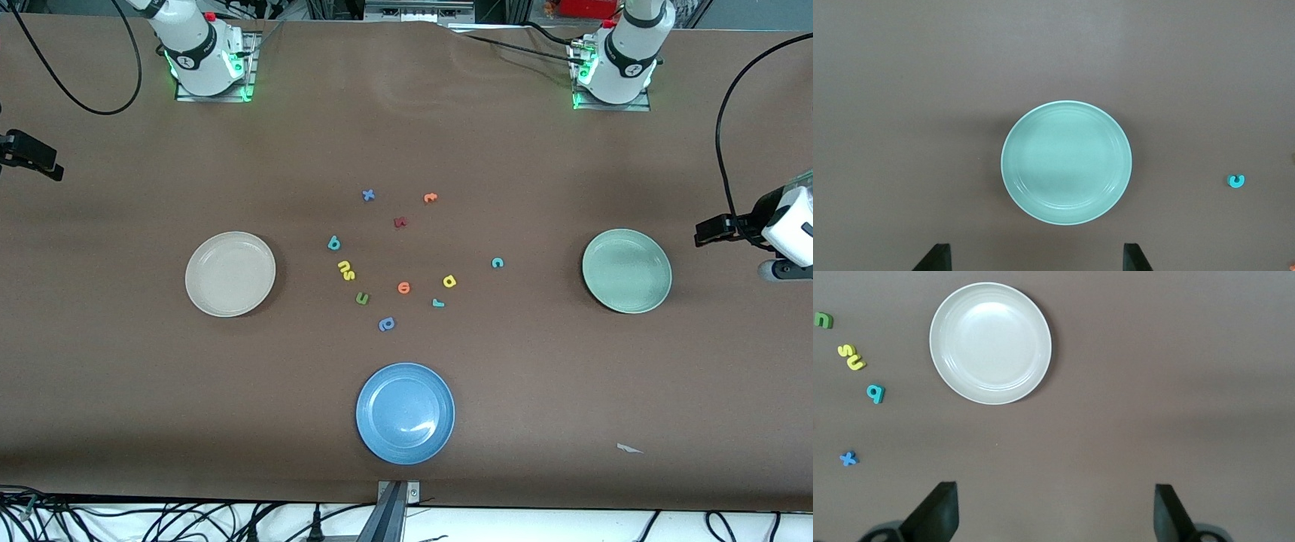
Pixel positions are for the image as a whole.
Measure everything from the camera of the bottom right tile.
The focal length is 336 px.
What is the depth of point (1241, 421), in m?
0.569
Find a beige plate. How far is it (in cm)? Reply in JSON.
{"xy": [991, 343], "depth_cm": 55.4}
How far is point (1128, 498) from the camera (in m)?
0.609
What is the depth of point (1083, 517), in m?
0.622
